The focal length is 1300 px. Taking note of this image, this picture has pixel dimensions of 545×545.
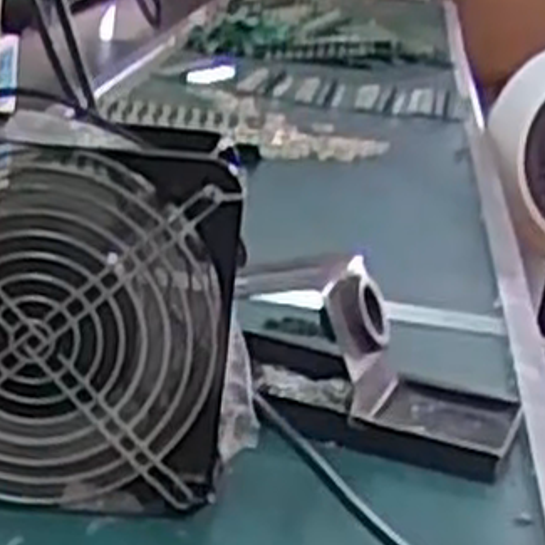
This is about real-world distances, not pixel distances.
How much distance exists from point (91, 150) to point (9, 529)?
152 mm

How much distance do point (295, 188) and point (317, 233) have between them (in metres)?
0.045

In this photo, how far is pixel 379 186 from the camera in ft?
3.982

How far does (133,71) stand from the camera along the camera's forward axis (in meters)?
1.616

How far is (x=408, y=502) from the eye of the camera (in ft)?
1.881

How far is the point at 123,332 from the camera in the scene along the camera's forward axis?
19.50 inches

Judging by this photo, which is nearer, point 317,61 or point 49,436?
point 49,436

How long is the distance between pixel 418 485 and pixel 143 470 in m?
0.138

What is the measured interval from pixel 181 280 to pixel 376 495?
0.152 m

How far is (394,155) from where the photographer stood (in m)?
1.276

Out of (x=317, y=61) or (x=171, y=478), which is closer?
(x=171, y=478)

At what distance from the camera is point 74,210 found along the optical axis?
0.480 meters

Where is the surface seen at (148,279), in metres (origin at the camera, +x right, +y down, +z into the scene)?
(-0.047, 0.003, 0.489)

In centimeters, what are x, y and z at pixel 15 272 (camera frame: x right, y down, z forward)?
(-9.6, 0.0, 48.2)

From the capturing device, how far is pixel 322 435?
606mm

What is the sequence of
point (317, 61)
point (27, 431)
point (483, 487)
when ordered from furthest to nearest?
point (317, 61) → point (483, 487) → point (27, 431)

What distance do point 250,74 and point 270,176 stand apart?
0.486 metres

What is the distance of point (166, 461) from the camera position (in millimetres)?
513

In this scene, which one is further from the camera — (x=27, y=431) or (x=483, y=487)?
(x=483, y=487)

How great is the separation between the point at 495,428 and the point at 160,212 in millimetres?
235

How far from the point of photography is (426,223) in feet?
3.932

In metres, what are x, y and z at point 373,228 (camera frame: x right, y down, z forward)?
(0.090, -0.039, 1.185)

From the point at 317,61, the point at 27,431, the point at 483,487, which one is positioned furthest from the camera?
the point at 317,61
